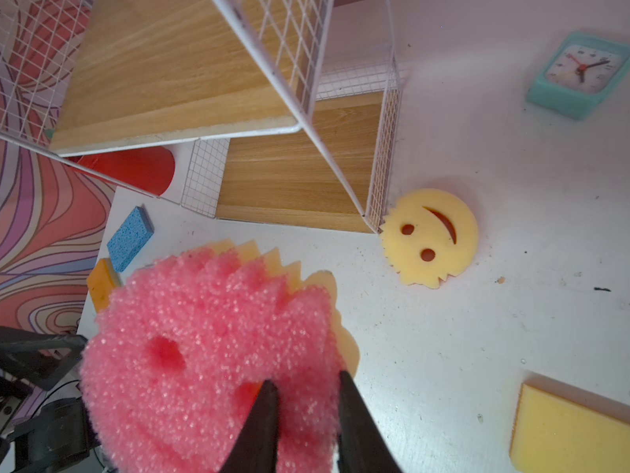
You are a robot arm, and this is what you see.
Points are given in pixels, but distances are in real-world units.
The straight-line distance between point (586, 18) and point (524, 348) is 347mm.
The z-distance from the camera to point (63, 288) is 619mm.
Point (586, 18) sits 309mm from the camera.
